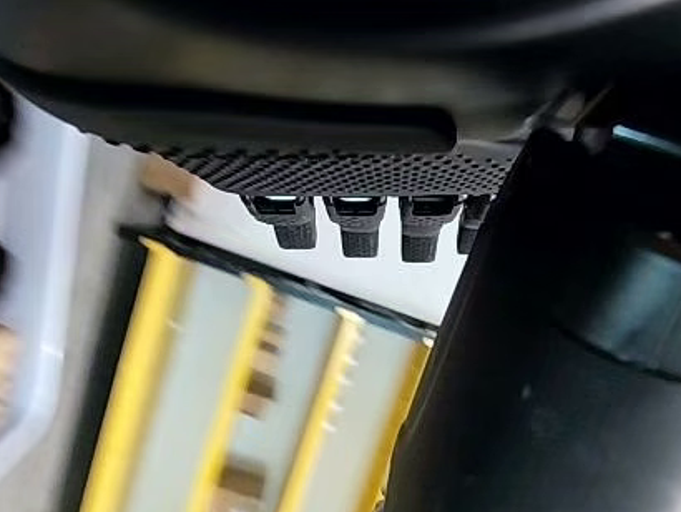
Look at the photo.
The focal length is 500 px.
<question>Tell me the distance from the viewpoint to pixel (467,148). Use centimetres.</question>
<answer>It's 7.7 centimetres away.</answer>
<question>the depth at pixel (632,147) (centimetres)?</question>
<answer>Depth: 6.1 centimetres.</answer>
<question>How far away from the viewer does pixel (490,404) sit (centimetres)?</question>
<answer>7.4 centimetres from the camera.</answer>
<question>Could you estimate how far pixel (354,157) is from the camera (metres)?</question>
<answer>Roughly 0.090 metres.</answer>
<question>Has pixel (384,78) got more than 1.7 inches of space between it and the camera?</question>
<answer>yes</answer>
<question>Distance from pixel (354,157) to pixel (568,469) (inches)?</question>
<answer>approx 2.4 inches</answer>
